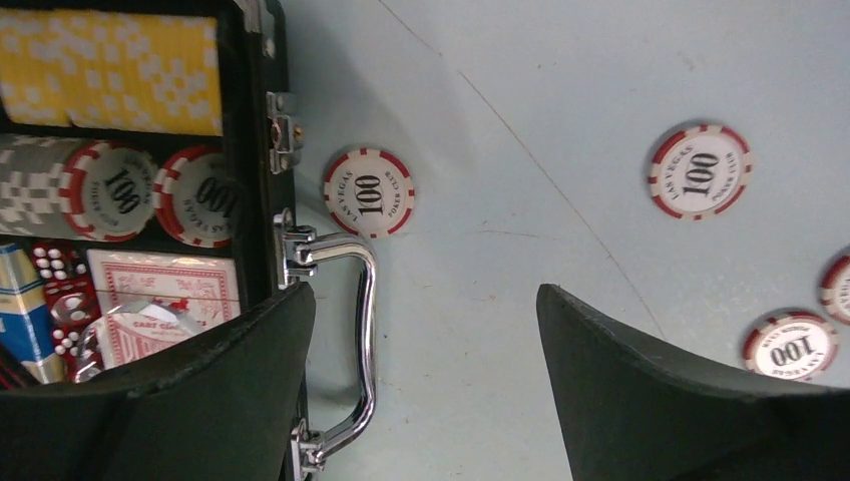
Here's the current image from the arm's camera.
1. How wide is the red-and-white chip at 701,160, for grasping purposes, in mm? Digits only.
40
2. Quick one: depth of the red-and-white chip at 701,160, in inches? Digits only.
6.9
